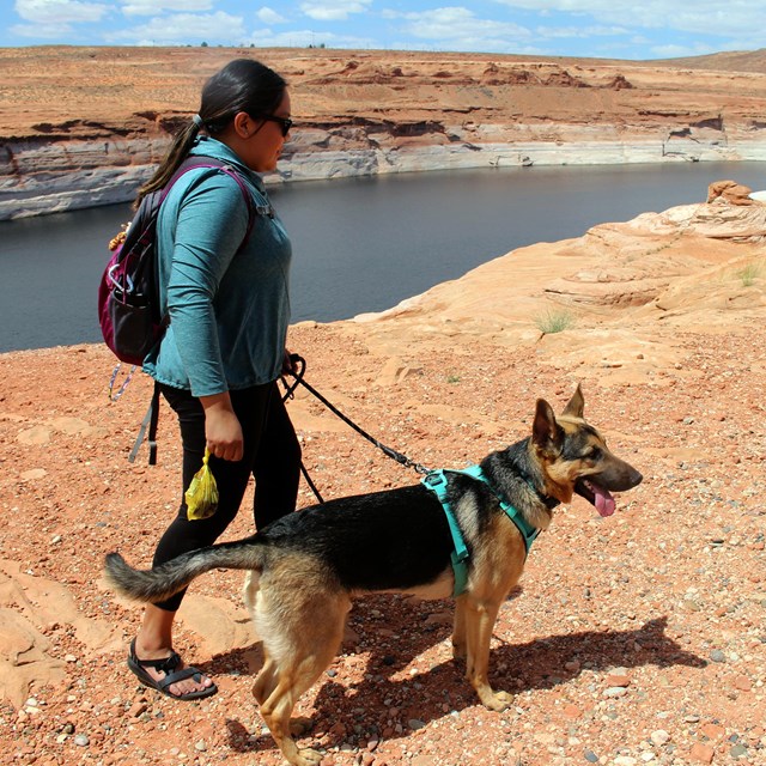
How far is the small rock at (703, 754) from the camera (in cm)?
281.4
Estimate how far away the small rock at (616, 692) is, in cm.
324.0
